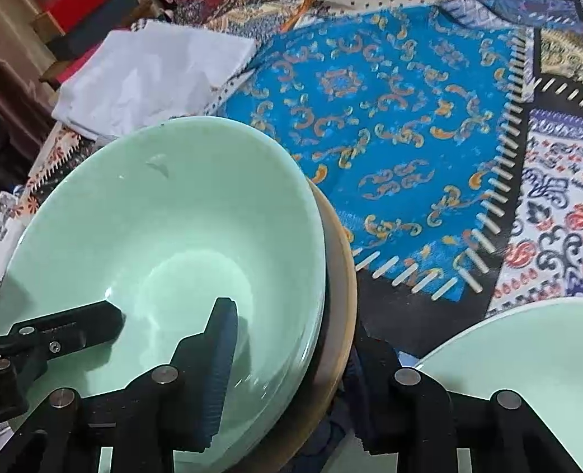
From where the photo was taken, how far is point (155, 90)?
1.744ft

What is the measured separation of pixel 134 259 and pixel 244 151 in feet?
0.265

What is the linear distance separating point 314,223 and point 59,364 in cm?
13.2

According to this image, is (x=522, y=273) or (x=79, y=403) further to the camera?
(x=522, y=273)

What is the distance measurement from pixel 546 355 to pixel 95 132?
66.9cm

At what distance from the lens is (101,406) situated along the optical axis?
66mm

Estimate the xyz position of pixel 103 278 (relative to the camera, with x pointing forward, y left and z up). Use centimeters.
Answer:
(15.4, 9.4, -2.1)

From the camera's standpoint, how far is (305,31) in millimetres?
262

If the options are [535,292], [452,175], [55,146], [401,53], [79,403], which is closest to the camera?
[79,403]

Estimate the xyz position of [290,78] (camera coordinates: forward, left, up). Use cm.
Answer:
(23.1, 0.0, 11.3)

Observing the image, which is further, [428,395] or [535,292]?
[535,292]

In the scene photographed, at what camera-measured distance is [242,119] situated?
0.729 ft

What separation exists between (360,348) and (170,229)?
0.359 ft

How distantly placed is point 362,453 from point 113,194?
15.2 centimetres

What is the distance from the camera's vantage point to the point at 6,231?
51.4 cm

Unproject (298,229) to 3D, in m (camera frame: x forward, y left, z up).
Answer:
(0.113, -0.002, 0.002)

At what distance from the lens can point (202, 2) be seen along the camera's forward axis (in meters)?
0.687

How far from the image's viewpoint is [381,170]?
0.187 metres

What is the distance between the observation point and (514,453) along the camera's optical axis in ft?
0.163

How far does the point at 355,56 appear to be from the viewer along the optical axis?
235mm

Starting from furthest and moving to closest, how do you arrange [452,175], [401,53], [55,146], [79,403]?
1. [55,146]
2. [401,53]
3. [452,175]
4. [79,403]

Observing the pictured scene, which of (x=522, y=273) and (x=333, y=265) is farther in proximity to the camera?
(x=522, y=273)

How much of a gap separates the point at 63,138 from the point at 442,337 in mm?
712
